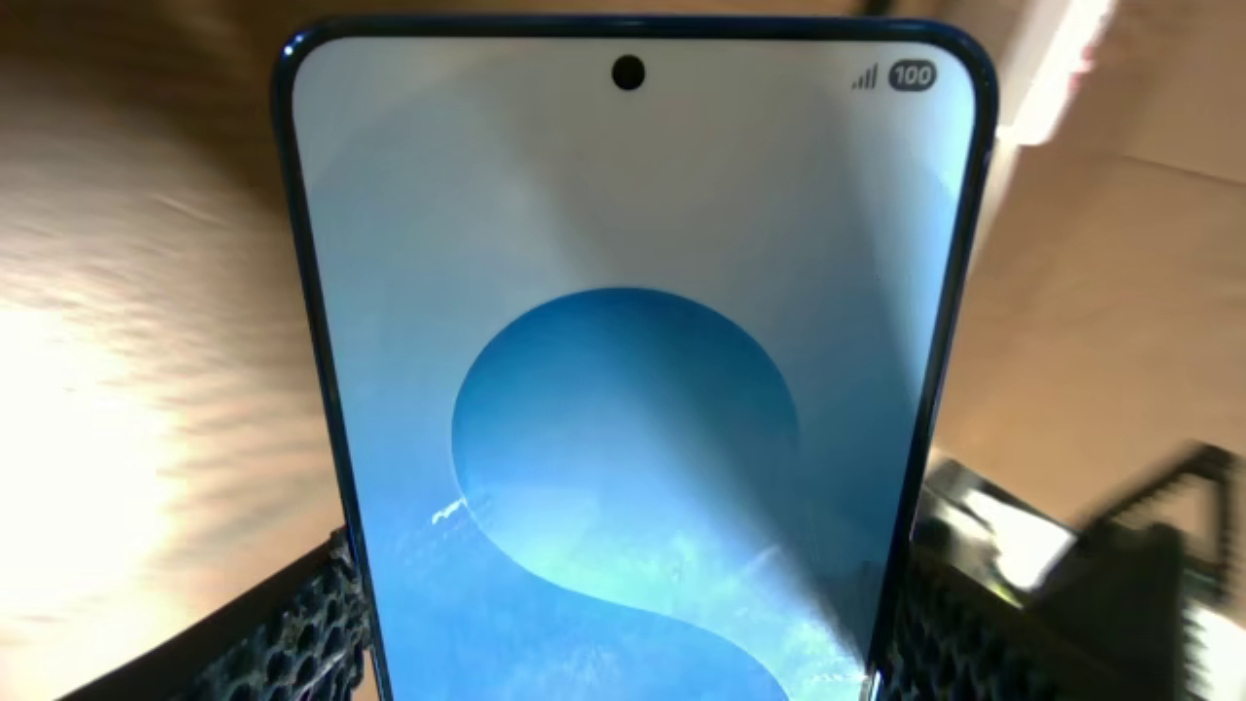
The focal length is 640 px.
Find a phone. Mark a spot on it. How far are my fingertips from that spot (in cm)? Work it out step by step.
Where the fingertips would meet: pixel (621, 575), depth: about 9.5 cm
Phone: pixel (633, 211), depth: about 7.1 cm
Forward = object depth - fingertip depth = 7.1 - 9.5 = -2.4 cm
Right of the fingertips: about 0.2 cm
Down from the fingertips: about -4.9 cm
Total distance = sqrt(forward^2 + right^2 + down^2) = sqrt((-2.4)^2 + 0.2^2 + (-4.9)^2) = 5.5 cm
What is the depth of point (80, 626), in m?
0.149
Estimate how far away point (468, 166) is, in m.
0.069
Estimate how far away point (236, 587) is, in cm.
17.3
